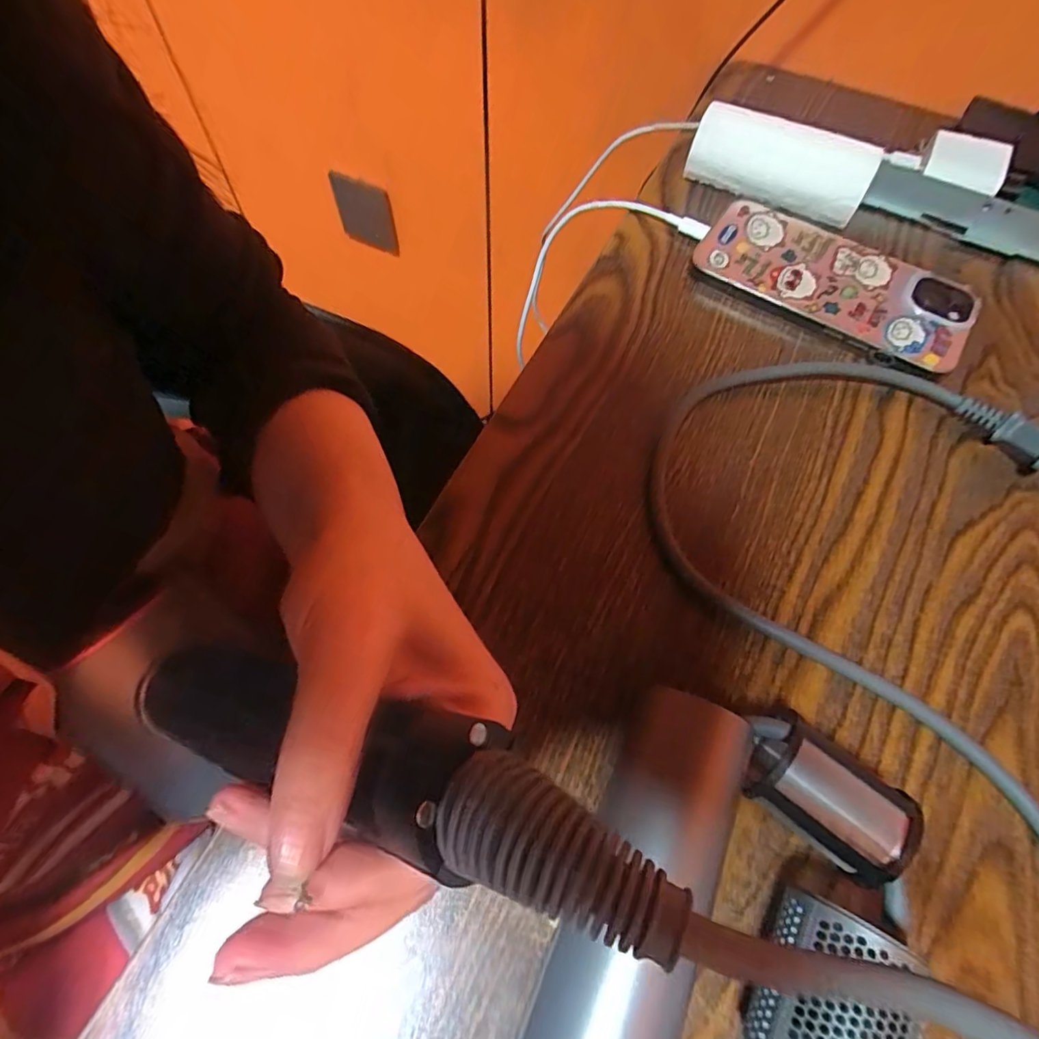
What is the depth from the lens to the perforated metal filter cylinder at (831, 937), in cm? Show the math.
Edges: (740, 1027), (921, 1027)
True span across the line of sight ≈ 5.1 cm
Span in pixels = 921 - 740 = 181 px
Focal length ≈ 540 px
Depth = focal length · true span / span in pixels = 540 · 5.1 / 181 = 15.2 cm
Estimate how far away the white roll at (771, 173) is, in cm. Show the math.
Edges: (695, 134), (867, 191)
True span across the line of sight ≈ 10.6 cm
Span in pixels = √((867 - 695)² + (191 - 134)²) = 181 px
Depth = focal length · true span / span in pixels = 540 · 10.6 / 181 = 31.6 cm
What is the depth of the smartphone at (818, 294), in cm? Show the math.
Edges: (706, 233), (967, 340)
True span across the line of sight ≈ 15.2 cm
Span in pixels = √((967 - 706)² + (340 - 233)²) = 282 px
Depth = focal length · true span / span in pixels = 540 · 15.2 / 282 = 29.1 cm
